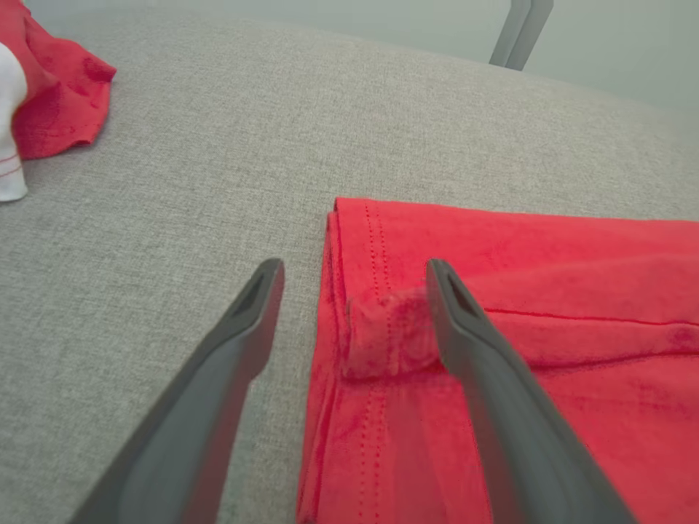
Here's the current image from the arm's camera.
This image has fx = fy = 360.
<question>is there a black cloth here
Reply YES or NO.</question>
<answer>NO.</answer>
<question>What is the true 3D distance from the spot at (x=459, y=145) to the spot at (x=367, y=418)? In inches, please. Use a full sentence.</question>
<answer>distance from the spot at (x=459, y=145) to the spot at (x=367, y=418) is roughly 7.0 inches</answer>
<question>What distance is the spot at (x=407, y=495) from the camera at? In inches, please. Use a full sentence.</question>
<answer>Measured from the camera, the spot at (x=407, y=495) is 4.0 inches away.</answer>
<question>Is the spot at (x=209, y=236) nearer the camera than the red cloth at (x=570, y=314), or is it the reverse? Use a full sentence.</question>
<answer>Between the red cloth at (x=570, y=314) and the spot at (x=209, y=236), the nearer to the camera turns out to be the red cloth at (x=570, y=314).</answer>
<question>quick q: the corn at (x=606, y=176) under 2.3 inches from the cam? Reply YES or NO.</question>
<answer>The camera can't see the corn from here.</answer>
